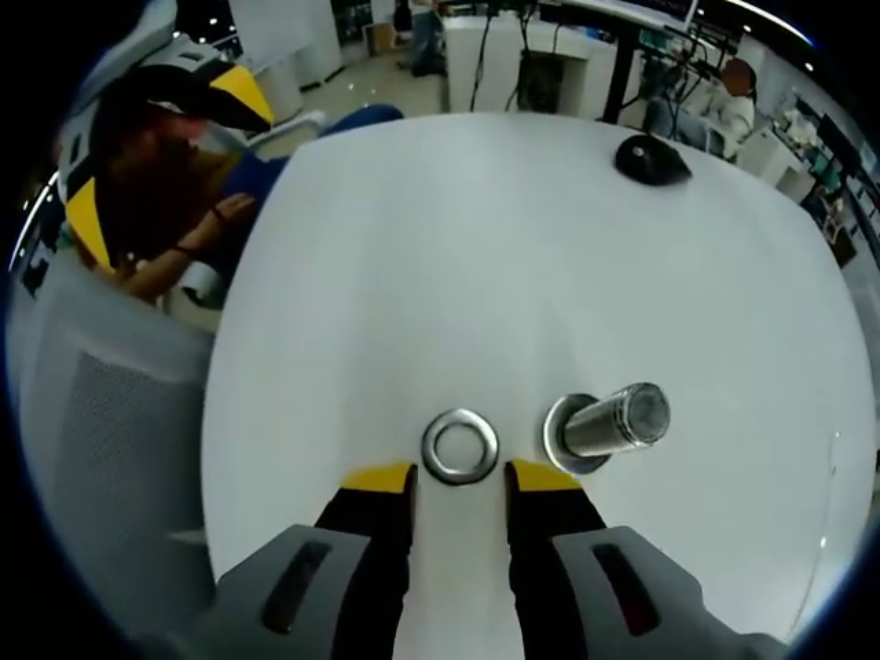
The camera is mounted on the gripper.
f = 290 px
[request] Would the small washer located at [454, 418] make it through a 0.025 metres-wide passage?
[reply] No.
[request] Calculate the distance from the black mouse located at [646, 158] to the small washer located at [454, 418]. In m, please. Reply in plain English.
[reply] Best guess: 0.270 metres.
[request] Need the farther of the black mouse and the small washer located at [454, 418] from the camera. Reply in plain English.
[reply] The black mouse sits farther back.
